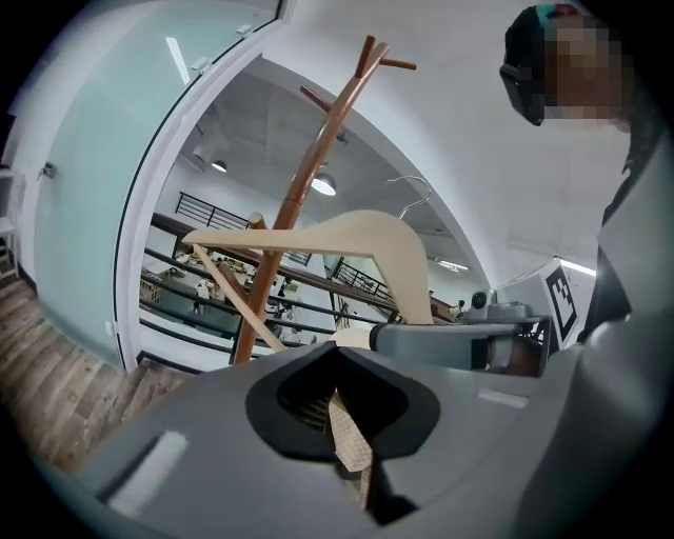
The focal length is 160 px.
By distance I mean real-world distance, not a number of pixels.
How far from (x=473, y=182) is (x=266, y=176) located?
6.678 m

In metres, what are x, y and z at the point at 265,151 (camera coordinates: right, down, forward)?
(-2.445, -4.042, 4.495)

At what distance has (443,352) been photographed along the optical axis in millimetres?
83

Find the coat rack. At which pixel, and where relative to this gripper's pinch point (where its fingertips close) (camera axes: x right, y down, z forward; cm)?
(305, 179), offset (-5.9, -19.9, 12.9)

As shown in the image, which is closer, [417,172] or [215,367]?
[215,367]

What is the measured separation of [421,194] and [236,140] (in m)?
5.703

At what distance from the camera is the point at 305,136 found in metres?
3.300

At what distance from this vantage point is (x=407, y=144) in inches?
44.15

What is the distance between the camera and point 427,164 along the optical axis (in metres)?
1.271

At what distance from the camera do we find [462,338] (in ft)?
0.262

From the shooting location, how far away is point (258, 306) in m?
0.270

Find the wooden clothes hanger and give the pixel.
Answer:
[359,237]

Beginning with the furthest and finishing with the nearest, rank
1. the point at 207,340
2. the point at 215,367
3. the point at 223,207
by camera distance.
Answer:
the point at 223,207 > the point at 207,340 > the point at 215,367

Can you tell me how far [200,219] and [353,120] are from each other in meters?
7.690

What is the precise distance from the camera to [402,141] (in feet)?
3.598

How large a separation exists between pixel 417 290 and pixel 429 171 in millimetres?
1747

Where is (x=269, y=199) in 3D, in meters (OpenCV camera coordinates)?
(-2.966, -3.004, 6.347)

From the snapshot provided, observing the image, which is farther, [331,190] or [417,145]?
[331,190]

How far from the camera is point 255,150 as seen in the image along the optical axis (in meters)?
4.444
